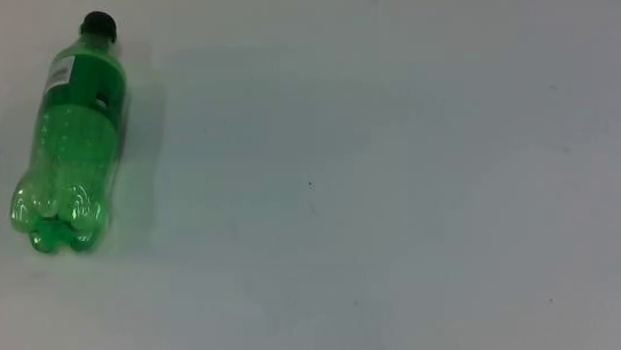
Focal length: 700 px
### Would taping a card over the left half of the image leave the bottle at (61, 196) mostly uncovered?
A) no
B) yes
A)

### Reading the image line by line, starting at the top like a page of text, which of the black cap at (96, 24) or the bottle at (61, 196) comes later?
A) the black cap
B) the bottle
B)

